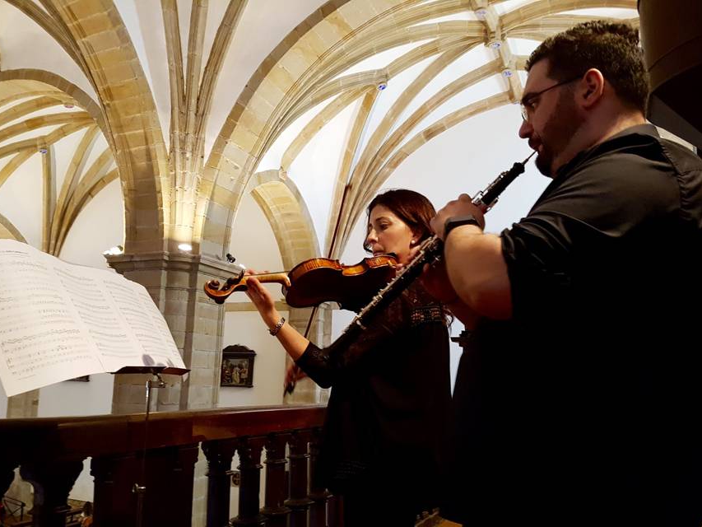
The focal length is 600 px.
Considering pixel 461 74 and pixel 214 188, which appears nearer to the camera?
pixel 214 188

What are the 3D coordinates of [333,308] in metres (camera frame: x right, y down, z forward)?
(-0.36, 0.92, 12.32)

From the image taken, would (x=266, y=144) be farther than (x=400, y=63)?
No

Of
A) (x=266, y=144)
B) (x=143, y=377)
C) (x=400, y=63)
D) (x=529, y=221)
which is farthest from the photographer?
(x=400, y=63)

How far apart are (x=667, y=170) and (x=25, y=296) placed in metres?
1.24

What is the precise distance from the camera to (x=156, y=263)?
7456 millimetres

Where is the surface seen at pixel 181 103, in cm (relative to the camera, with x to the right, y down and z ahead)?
(-216, -204, 761)

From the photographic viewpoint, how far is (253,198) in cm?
1207

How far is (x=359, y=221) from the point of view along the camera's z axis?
12422mm

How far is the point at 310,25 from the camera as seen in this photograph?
7487mm

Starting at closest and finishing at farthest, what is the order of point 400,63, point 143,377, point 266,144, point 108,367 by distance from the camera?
point 108,367 < point 143,377 < point 266,144 < point 400,63

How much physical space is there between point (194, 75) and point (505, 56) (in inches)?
209

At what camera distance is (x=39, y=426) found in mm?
1317

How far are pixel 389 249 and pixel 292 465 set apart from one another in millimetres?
992

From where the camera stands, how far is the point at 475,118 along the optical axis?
11825 millimetres

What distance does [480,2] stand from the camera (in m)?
8.45

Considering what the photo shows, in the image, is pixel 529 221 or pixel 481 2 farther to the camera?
pixel 481 2

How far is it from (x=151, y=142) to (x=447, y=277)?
686cm

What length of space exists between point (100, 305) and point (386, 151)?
10.3m

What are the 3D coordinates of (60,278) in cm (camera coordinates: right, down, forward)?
(-66, 3, 136)

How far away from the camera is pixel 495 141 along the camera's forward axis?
1184cm

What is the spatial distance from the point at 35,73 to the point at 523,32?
7.44 m

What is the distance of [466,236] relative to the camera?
3.60 feet
